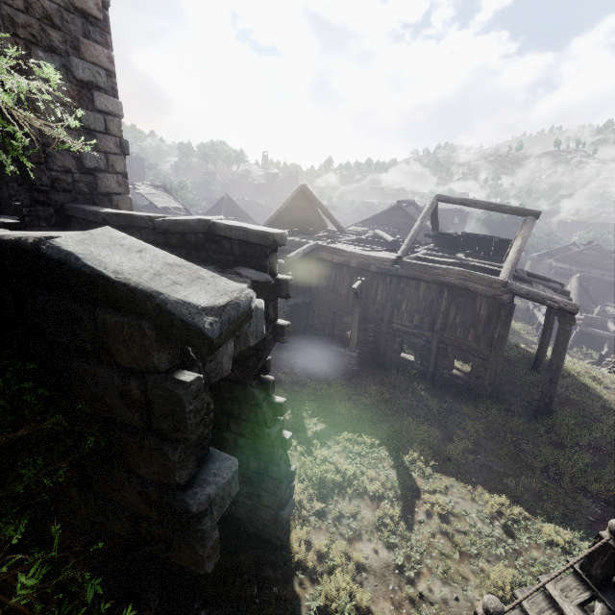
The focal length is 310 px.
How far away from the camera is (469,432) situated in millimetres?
11539

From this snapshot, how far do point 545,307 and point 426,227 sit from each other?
598 inches

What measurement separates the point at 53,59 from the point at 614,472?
61.2 feet

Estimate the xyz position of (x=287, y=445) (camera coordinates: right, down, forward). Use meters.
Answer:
(-0.41, 2.87, 6.40)

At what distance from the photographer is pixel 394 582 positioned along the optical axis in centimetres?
680

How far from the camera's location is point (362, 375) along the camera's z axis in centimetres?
1502

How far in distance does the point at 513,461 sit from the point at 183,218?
1244 centimetres

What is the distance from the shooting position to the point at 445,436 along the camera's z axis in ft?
37.2

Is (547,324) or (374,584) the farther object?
(547,324)

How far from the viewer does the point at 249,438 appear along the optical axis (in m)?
6.31

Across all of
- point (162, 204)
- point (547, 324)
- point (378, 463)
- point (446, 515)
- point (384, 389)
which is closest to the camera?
point (446, 515)

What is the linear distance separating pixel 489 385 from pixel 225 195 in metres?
36.1

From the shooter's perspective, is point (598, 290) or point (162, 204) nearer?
point (162, 204)

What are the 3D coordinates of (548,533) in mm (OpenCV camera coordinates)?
(6275, 5899, 8016)

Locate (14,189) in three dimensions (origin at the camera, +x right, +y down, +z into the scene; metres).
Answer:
(-8.23, -3.31, 8.65)

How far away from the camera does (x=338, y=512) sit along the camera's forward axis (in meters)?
8.23

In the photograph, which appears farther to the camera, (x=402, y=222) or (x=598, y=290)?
(x=598, y=290)

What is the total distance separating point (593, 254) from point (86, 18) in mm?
55264

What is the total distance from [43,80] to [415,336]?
1477 centimetres

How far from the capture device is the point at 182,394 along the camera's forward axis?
5.99ft

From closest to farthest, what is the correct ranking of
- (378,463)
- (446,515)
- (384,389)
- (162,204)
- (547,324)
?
(446,515)
(378,463)
(384,389)
(547,324)
(162,204)

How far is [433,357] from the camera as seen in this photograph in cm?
1445

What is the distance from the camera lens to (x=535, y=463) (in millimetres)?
10234
